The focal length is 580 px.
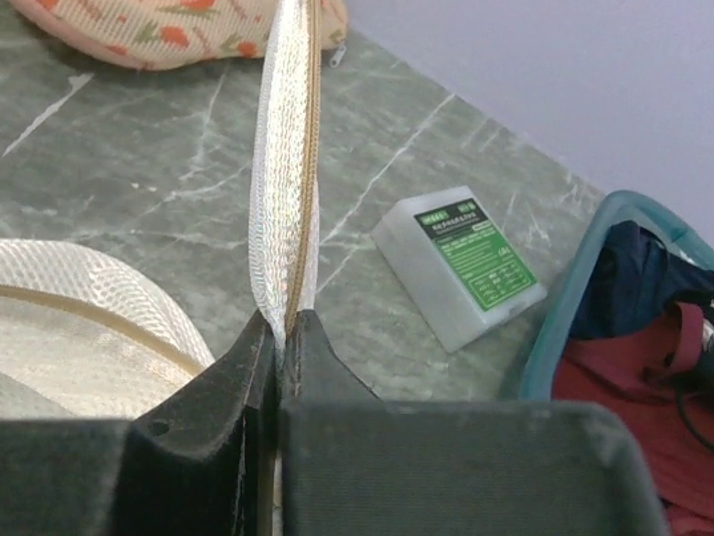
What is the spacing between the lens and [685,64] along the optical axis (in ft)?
1.848

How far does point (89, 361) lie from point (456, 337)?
9.47 inches

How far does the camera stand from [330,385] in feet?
0.300

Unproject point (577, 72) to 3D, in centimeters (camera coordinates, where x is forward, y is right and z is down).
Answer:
(58.9, 22.0, -19.6)

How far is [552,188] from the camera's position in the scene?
0.622m

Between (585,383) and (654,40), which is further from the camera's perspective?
(654,40)

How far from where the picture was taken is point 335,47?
512 millimetres

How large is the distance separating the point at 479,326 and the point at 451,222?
0.080m

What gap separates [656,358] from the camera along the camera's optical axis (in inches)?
15.10

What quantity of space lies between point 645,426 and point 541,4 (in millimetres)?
395

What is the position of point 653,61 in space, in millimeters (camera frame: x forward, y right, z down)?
(566, 283, -198)

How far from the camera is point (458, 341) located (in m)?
0.394

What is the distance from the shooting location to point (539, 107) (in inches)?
24.55

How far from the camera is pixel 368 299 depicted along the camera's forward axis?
39.5 centimetres

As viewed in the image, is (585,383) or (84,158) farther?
(585,383)

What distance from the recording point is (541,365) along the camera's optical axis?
1.030ft

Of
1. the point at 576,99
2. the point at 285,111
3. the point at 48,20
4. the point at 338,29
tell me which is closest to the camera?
the point at 285,111

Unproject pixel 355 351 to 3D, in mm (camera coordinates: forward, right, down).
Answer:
(364, -2, 52)

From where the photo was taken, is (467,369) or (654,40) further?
(654,40)

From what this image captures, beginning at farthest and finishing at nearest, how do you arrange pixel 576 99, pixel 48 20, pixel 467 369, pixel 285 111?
pixel 576 99
pixel 467 369
pixel 48 20
pixel 285 111

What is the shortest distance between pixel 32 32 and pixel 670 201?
64.7 cm

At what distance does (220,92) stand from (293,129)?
33.0 cm

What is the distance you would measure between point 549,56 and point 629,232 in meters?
0.231
